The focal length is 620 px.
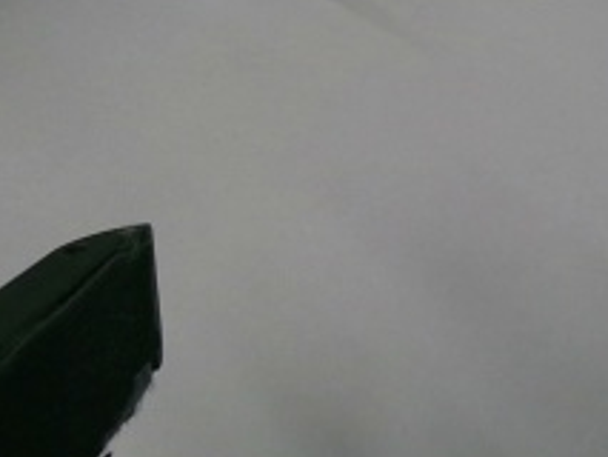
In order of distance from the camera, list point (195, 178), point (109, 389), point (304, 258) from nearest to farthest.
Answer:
point (109, 389) → point (304, 258) → point (195, 178)

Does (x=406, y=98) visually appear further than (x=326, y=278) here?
Yes

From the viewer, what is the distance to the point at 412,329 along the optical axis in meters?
0.166

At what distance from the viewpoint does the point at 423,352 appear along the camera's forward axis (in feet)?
0.529

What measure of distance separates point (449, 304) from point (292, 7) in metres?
0.168

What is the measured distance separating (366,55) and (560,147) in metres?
0.088

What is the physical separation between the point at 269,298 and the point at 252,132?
7.2 cm

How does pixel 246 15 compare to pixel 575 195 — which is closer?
pixel 575 195

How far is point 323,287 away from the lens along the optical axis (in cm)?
18.1

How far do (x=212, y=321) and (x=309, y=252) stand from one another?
0.111 ft

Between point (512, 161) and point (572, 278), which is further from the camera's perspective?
point (512, 161)

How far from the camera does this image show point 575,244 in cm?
17.0

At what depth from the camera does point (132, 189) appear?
0.727 feet

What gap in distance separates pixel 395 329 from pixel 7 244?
13.2cm

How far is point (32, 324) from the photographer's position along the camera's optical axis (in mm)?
70

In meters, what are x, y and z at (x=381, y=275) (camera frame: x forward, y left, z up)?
(0.179, -0.023, -0.013)

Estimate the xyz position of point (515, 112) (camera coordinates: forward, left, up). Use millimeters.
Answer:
(208, -74, 41)

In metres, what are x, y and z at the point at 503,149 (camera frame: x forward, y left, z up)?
(0.199, -0.066, 0.026)

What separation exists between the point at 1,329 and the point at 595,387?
0.427ft

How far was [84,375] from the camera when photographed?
76 mm

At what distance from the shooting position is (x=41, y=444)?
7.0 cm

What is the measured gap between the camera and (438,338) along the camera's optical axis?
6.40 inches

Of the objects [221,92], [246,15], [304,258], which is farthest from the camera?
[246,15]
